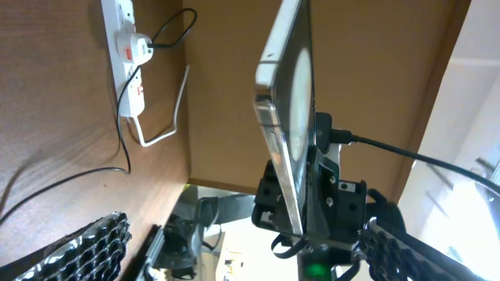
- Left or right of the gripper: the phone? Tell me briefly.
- The phone lies to the gripper's right.
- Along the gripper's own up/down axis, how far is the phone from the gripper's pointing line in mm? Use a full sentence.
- Looking through the wrist camera, the vertical separation between the gripper's forward line and the phone is 46 mm up.
